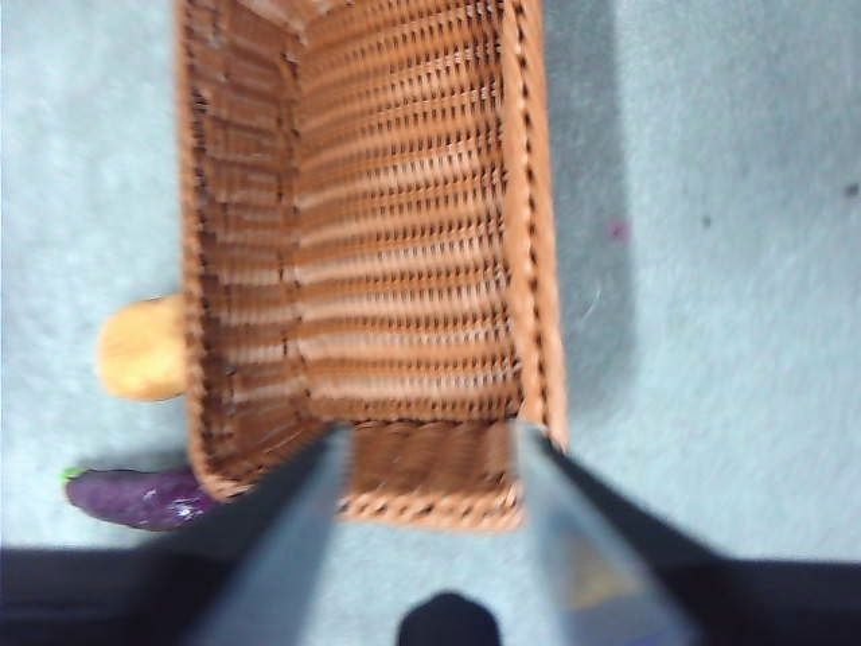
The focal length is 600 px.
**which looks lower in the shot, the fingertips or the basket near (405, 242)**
In the shot, the fingertips appear lower than the basket near (405, 242).

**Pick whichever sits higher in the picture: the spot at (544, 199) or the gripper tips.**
In the picture, the spot at (544, 199) appears higher than the gripper tips.

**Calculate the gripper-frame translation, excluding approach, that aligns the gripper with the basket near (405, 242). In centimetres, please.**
1.7 centimetres left and 0.2 centimetres up should do it.

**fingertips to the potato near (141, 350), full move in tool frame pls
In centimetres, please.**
In gripper coordinates, the offset from the fingertips to the potato near (141, 350) is 16.5 centimetres left, 6.5 centimetres down and 19.4 centimetres forward.

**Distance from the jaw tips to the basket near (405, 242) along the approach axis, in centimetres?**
The basket near (405, 242) is 17.2 centimetres ahead.

